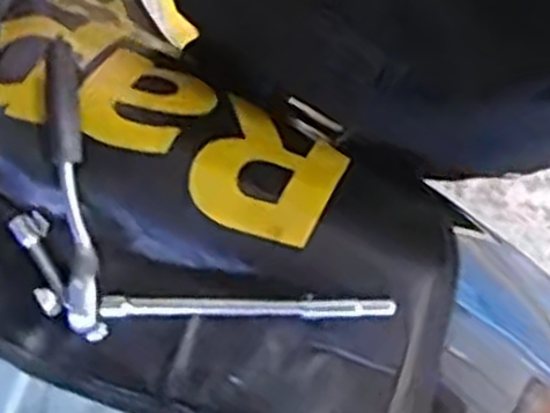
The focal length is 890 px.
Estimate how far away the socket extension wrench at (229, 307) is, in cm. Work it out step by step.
Edges: (99, 307), (396, 309)
True size across the line of sight ≈ 20.5 cm
Size in pixels = √((396 - 99)² + (309 - 307)²) = 297 px
Depth = focal length × true size / size in pixels = 890 × 20.5 / 297 = 61.4 cm
